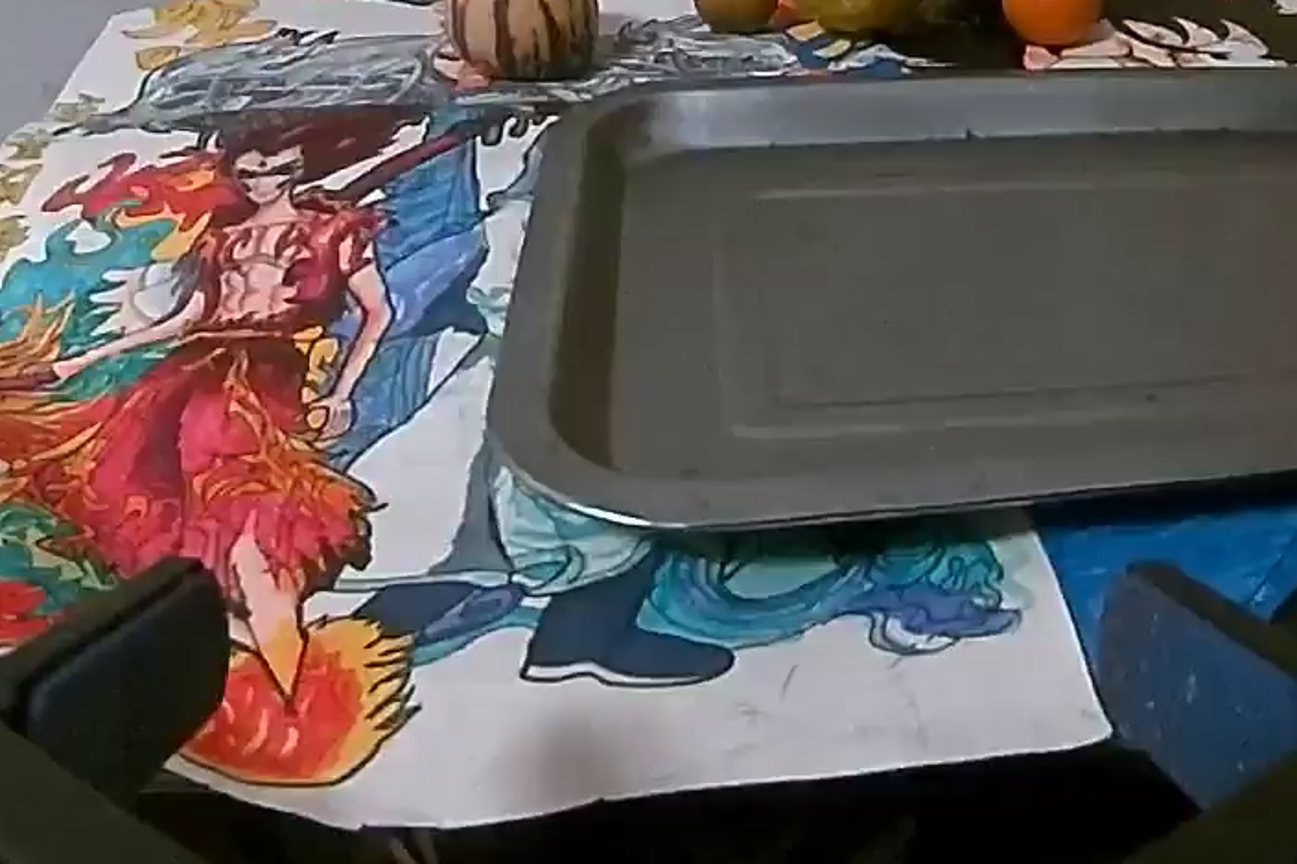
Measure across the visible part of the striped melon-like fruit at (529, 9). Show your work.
Real span ≈ 4.9 cm
Opposite edges: (446, 9), (597, 9)
Span in pixels = 597 − 446 = 151 px
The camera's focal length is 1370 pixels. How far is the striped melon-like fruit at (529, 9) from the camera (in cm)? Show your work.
Distance from the camera = focal length × real span ÷ span in pixels = 1370 × 4.9 ÷ 151 = 44.5 cm
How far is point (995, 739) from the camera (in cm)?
19.2
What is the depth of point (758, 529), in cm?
22.2
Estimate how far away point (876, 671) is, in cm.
20.7
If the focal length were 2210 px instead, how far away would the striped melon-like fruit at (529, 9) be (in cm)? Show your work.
Distance from the camera = focal length × real span ÷ span in pixels = 2210 × 4.9 ÷ 151 = 71.7 cm
